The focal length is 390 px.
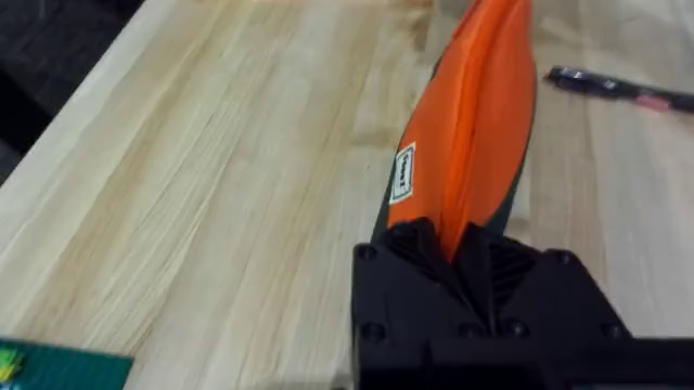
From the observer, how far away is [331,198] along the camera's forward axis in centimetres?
29.1

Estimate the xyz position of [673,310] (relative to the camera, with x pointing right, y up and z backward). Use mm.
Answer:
(194, -66, -232)

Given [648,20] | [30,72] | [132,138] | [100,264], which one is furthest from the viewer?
[30,72]

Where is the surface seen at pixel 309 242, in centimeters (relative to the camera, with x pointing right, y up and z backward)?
(-2.4, -3.0, -27.4)

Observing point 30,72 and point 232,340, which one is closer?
point 232,340

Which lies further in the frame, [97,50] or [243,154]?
[97,50]

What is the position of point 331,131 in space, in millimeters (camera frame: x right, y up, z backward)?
(-10, 55, -323)

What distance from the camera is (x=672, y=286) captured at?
0.239 metres

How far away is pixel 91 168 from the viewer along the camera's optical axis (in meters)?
0.323

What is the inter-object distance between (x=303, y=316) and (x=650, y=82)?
33.3cm

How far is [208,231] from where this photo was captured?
0.285m

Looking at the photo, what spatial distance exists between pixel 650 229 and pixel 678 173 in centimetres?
5.5

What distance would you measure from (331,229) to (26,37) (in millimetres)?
2277

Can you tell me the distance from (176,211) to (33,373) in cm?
12.8

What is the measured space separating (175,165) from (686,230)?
1.205ft

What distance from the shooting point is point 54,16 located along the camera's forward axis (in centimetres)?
192.0

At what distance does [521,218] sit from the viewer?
0.270 m

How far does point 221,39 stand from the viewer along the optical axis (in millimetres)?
396

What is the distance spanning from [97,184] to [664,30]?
503 mm

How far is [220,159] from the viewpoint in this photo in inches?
12.49

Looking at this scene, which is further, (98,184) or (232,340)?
(98,184)

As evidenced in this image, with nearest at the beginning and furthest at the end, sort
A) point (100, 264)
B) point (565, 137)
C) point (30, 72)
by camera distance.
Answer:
1. point (100, 264)
2. point (565, 137)
3. point (30, 72)

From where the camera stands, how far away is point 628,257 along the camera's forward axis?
250 mm
